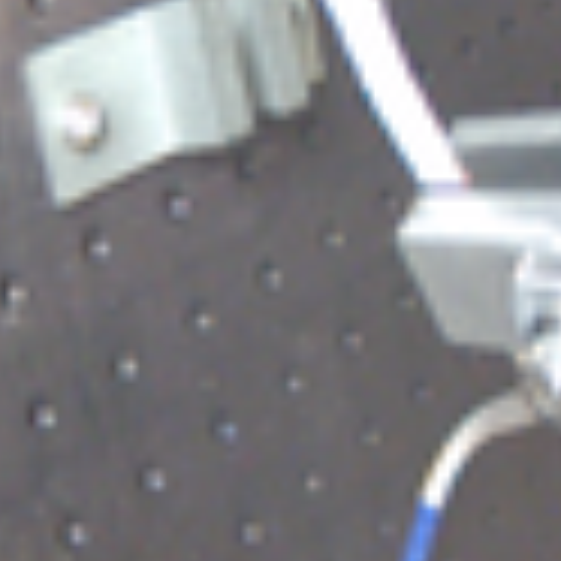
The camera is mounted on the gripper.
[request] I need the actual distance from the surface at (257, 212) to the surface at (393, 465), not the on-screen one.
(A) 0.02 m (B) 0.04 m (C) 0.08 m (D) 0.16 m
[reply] C
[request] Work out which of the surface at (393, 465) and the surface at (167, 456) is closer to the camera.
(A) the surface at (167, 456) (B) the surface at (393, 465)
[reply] A
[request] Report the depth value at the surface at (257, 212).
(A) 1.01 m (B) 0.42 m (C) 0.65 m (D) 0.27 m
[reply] D
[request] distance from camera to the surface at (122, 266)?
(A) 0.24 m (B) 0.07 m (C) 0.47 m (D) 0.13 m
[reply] A
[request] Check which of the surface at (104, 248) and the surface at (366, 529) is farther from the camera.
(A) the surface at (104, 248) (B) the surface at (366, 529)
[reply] B
